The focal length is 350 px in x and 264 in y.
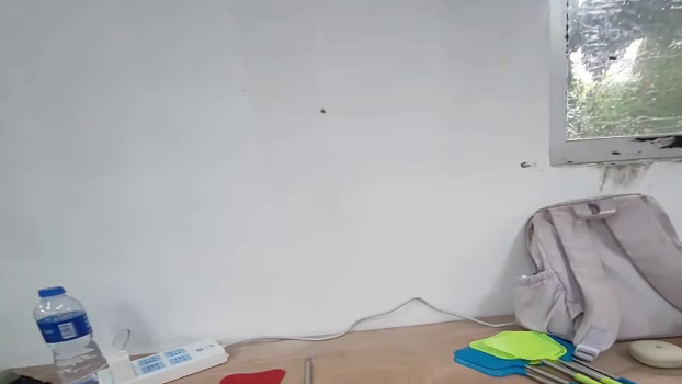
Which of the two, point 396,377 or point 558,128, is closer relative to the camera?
point 396,377

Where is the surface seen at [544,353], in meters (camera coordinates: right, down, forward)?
(0.335, 0.344, 0.488)

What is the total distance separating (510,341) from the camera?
54.5cm

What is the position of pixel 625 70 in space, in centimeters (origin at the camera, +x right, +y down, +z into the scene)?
(543.3, -297.8, 717.0)

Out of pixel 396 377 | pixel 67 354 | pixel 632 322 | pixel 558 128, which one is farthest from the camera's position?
pixel 558 128

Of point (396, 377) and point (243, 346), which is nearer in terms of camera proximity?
point (396, 377)

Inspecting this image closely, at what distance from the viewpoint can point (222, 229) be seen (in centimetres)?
70.7

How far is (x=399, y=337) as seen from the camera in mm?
639

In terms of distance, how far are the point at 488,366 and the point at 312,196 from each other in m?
0.518

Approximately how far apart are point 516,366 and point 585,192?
0.534 m

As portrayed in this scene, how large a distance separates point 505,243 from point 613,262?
20.6 centimetres

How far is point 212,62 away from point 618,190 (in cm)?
90.3

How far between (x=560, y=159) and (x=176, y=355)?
0.962 m

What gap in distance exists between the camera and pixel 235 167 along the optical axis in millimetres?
715

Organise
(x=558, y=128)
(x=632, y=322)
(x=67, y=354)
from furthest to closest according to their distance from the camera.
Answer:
(x=558, y=128) → (x=67, y=354) → (x=632, y=322)

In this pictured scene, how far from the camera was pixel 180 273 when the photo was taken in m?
0.706

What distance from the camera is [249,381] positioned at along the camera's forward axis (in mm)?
517

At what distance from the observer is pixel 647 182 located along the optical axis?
77.9 centimetres

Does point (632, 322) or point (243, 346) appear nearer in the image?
point (632, 322)

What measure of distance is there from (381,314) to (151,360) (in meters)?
0.453

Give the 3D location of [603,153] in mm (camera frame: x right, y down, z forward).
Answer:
(619, -117, 832)

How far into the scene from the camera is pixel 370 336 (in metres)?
0.655

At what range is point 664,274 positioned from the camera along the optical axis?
1.896 feet
